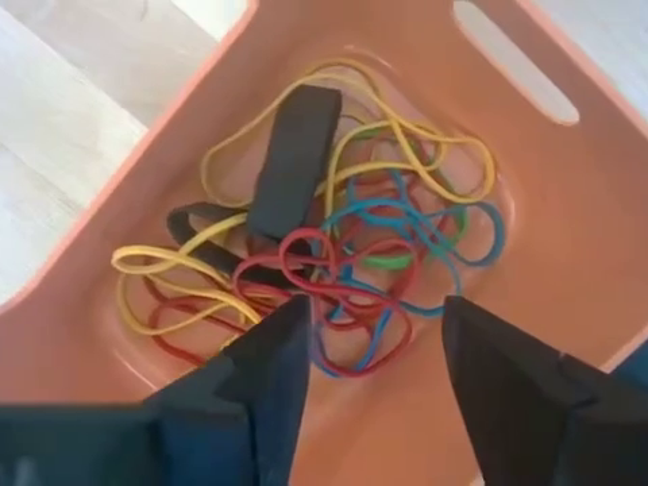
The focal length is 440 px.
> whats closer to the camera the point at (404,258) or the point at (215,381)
The point at (215,381)
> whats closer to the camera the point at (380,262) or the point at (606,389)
The point at (606,389)
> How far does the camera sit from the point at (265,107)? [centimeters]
18 cm
